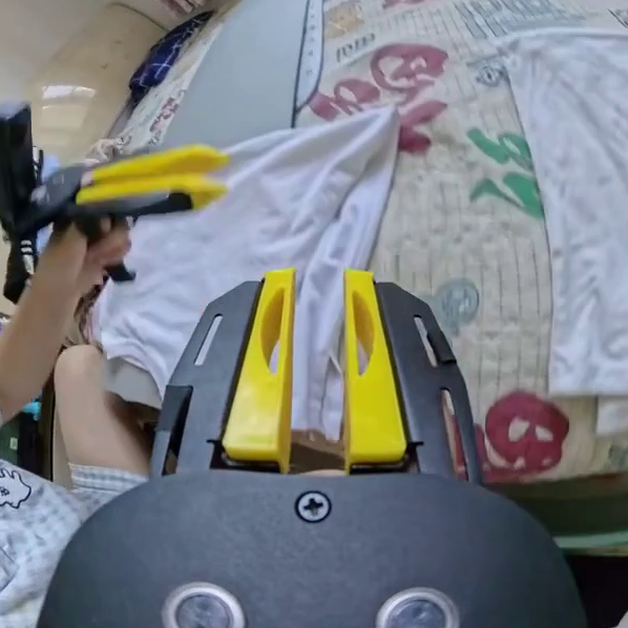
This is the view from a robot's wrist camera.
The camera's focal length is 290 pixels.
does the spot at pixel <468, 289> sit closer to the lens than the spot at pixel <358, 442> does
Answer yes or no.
No
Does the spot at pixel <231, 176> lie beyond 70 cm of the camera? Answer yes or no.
No
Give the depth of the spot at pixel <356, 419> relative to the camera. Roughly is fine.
7 cm
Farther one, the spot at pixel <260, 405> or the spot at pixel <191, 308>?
The spot at pixel <191, 308>
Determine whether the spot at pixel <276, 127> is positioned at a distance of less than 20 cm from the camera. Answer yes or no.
No
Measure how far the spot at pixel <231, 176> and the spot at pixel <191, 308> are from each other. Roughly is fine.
21 cm
